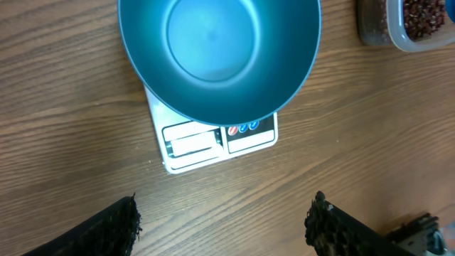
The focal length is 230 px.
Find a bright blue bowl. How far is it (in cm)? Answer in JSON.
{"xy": [222, 52], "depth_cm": 25.0}
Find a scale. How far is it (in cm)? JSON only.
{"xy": [197, 144], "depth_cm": 27.8}
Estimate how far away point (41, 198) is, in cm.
24.9
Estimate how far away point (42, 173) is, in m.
0.245
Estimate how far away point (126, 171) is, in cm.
27.3
